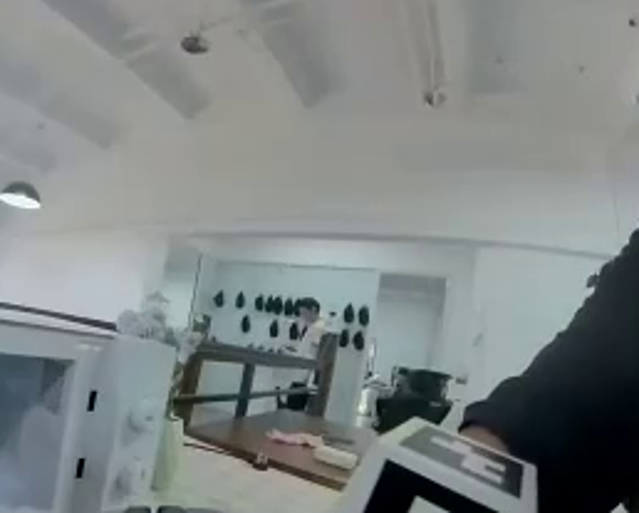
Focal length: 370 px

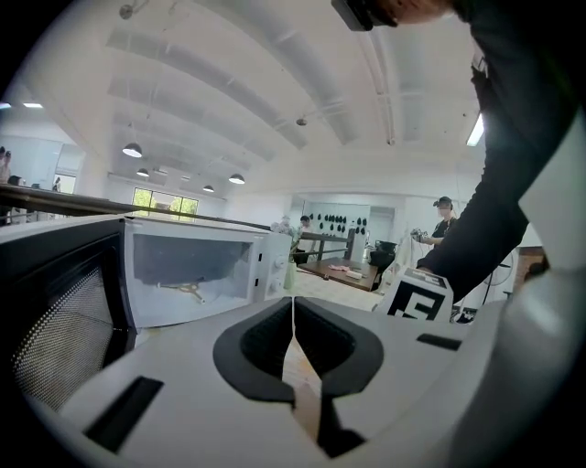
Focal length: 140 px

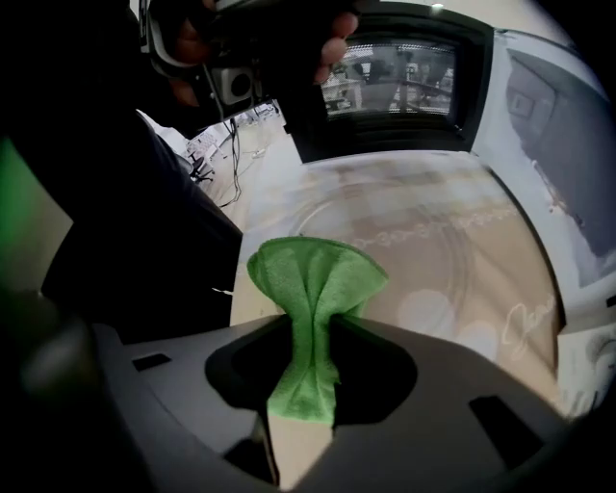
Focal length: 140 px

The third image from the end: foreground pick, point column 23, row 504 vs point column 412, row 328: Point column 23, row 504.
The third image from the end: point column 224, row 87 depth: 3.83 metres.
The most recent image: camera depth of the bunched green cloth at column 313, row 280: 0.10 metres.
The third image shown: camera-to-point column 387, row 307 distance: 0.13 metres.
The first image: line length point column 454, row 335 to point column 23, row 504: 4.65 metres.
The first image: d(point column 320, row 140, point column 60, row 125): 3.08 metres.
